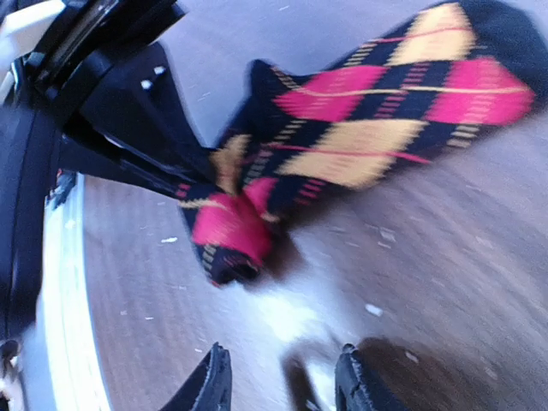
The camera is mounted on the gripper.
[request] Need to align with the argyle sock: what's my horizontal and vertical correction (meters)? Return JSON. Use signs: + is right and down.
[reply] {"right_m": 0.077, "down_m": -0.099}
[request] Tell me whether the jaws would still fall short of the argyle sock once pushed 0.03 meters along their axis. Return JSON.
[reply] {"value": true}
